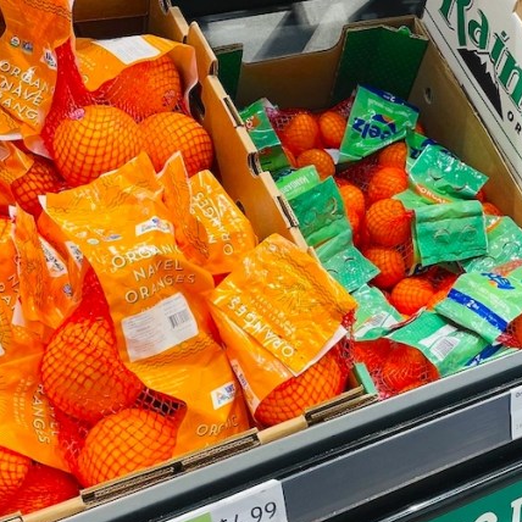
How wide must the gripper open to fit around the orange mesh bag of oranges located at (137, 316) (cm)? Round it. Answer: 17 cm
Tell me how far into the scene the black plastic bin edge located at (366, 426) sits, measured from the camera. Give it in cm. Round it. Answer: 139 cm
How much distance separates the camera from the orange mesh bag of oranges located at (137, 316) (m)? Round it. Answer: 1.44 m
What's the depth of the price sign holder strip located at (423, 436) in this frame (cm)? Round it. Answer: 142 cm
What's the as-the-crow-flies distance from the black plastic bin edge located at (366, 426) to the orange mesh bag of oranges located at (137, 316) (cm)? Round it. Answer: 25 cm
